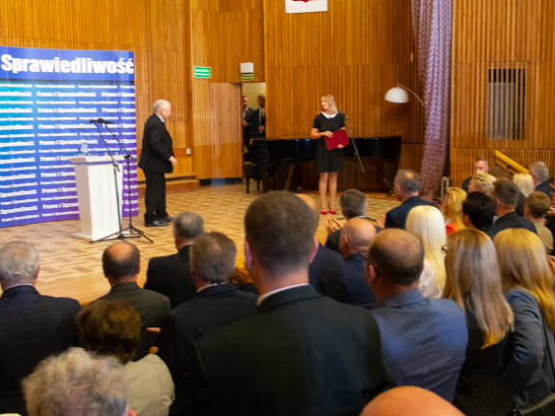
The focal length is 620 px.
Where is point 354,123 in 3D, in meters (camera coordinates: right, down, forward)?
(1.42, -1.55, 11.36)

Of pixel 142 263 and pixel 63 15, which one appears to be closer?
pixel 142 263

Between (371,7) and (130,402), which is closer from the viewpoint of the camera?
(130,402)

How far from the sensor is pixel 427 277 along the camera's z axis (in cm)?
278

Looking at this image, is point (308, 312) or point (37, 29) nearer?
point (308, 312)

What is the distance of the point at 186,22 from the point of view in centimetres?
1215

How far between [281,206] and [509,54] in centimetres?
858

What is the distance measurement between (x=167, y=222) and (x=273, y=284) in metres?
6.59

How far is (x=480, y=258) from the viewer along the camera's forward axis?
7.44ft

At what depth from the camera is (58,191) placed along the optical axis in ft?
27.1

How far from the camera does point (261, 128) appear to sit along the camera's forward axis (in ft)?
40.8

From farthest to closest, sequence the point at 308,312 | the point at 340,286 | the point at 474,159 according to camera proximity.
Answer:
the point at 474,159 → the point at 340,286 → the point at 308,312

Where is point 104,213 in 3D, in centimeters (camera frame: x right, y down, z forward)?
(-191, 6, 699)

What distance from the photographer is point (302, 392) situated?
142 centimetres

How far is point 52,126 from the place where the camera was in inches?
320

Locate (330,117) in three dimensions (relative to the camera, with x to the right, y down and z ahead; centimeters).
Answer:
(75, -127, 870)

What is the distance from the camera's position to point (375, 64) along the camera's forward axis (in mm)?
11070

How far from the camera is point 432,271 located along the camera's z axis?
2835mm

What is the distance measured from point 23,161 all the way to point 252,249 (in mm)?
7144

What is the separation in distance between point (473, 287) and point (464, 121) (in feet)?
25.2

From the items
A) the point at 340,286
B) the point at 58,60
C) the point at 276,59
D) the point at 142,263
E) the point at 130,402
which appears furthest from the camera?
the point at 276,59

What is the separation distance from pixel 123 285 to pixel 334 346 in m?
1.74

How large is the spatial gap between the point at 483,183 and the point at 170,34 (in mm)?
8953
